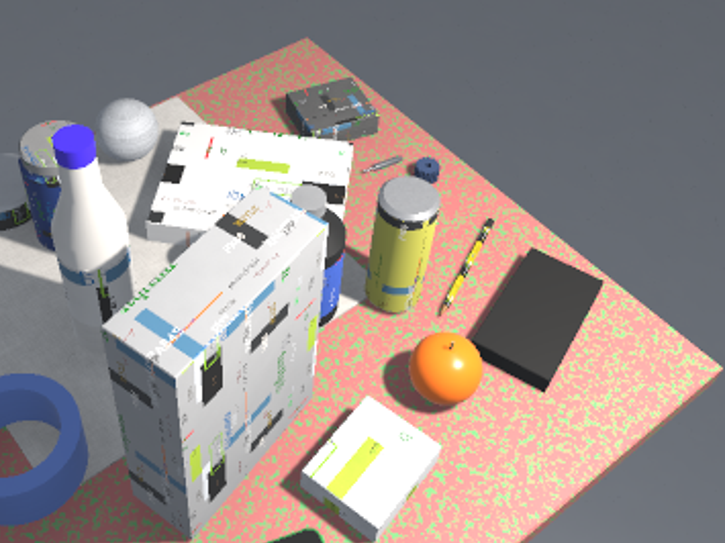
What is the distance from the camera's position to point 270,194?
0.642 metres

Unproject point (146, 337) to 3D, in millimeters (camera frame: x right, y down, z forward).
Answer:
(-132, 40, 556)

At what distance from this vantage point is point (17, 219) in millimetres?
880

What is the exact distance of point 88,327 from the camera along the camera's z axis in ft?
2.568

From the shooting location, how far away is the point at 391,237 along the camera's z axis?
0.791 meters

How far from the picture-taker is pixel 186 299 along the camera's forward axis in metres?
0.578

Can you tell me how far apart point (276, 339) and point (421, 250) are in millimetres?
197

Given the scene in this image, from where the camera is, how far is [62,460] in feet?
2.269

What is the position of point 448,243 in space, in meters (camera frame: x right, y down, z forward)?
(0.084, -0.029, 0.936)

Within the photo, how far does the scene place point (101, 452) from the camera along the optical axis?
0.752m

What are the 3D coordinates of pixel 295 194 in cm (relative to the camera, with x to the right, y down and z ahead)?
(-5.7, -6.4, 76.2)

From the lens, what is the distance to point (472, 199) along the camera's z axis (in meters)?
0.979

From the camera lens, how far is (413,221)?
0.770m
